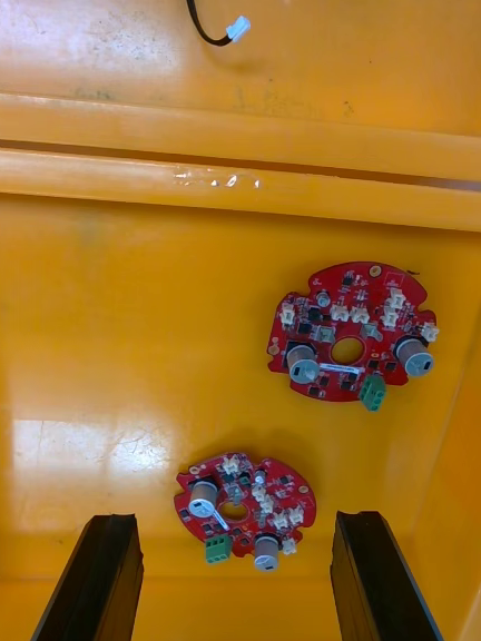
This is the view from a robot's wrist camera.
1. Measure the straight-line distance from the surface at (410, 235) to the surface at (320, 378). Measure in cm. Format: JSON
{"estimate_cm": 9.4}
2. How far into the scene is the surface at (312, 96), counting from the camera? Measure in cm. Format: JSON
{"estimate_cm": 20.7}
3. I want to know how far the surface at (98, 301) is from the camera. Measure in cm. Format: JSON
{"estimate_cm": 23.6}
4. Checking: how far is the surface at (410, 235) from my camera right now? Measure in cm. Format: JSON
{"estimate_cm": 23.4}
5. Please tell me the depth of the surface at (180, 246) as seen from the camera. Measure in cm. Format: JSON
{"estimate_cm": 22.8}
